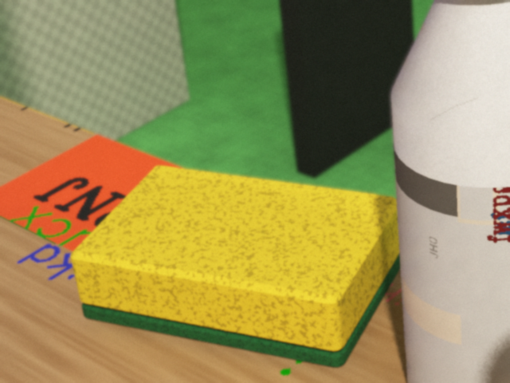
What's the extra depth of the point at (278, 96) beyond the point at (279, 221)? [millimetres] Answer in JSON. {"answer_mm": 1547}
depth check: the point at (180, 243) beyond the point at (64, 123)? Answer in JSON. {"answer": false}
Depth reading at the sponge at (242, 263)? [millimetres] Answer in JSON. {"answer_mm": 416}
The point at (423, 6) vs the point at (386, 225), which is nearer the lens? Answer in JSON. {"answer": "point at (386, 225)"}
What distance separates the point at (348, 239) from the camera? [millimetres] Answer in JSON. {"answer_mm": 421}
